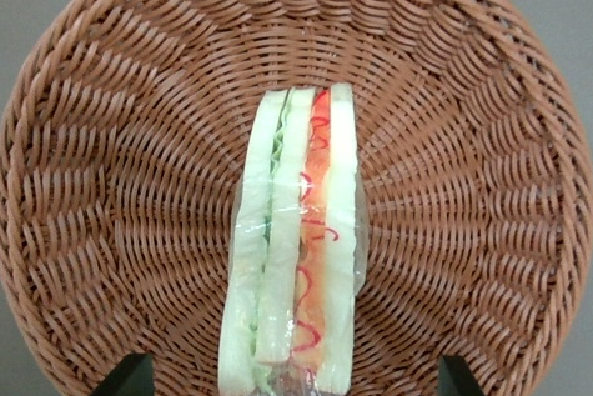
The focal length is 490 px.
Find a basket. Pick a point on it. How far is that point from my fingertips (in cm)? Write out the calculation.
Where the fingertips would meet: at (299, 362), depth ≈ 16.3 cm
Basket: at (107, 90), depth ≈ 25.1 cm
Ahead = object depth − fingertip depth = 25.1 − 16.3 = 8.8 cm
Right of the fingertips ≈ -10.6 cm
Down from the fingertips ≈ -11.3 cm
Total distance = √(ahead² + right² + down²) = √(8.8² + (-10.6)² + (-11.3)²) = 17.8 cm
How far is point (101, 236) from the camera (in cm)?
27.7
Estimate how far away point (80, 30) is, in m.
0.219
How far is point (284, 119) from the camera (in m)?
0.229
